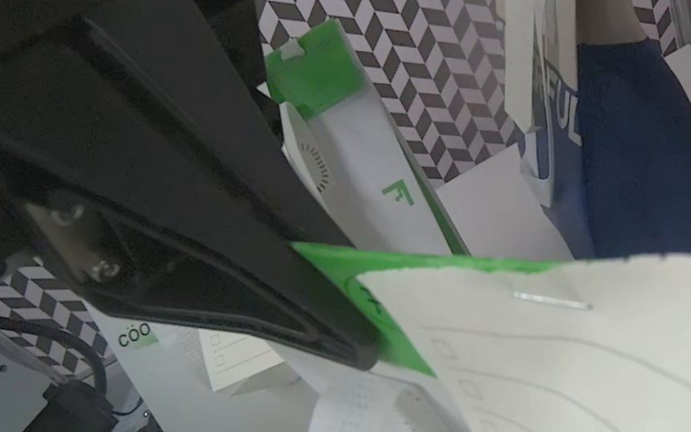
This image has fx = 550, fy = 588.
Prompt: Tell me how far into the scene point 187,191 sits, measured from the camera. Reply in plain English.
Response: Around 0.116 metres.

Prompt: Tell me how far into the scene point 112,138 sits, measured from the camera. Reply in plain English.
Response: Around 0.117 metres.

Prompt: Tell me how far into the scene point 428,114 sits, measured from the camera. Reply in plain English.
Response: Around 0.734 metres.

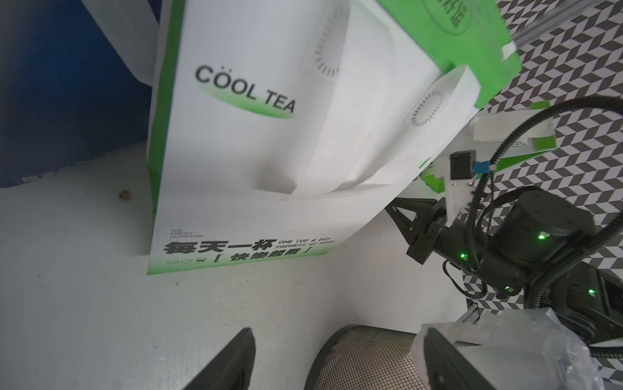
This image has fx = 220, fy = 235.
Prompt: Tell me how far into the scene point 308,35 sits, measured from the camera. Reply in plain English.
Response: Around 0.091 metres.

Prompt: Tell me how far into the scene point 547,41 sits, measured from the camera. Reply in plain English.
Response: Around 0.544 metres.

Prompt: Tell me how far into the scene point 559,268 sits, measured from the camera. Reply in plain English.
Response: Around 0.205 metres.

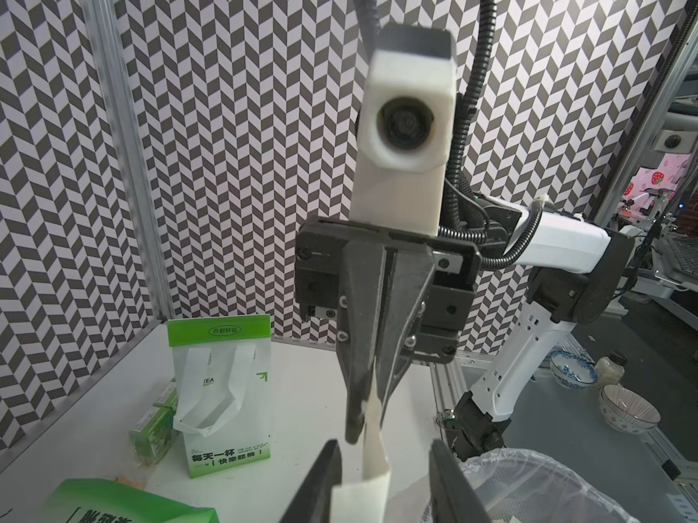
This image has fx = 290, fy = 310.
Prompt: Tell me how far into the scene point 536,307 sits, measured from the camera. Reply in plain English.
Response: Around 0.406 metres.

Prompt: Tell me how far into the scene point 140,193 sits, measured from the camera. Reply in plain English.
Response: Around 0.645 metres.

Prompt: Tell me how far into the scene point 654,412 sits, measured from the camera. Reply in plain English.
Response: Around 0.583 metres.

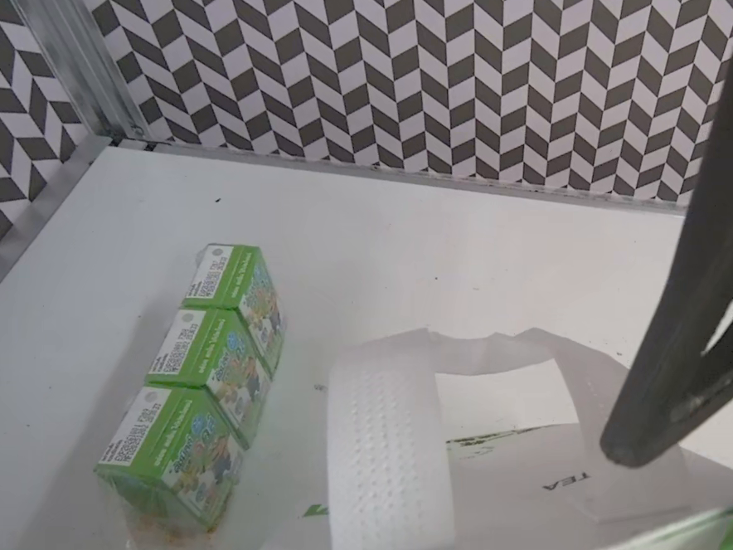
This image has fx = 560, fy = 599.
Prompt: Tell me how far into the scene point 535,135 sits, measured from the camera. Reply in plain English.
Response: Around 0.547 metres.

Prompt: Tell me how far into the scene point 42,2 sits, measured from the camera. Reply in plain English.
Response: Around 0.550 metres.

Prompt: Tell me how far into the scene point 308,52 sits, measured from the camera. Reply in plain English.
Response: Around 0.557 metres.

